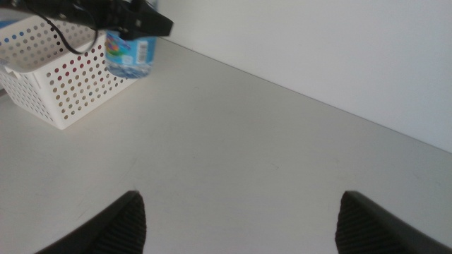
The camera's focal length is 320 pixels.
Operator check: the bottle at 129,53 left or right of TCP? Left.
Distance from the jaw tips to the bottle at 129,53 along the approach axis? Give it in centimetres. 31.3 cm.
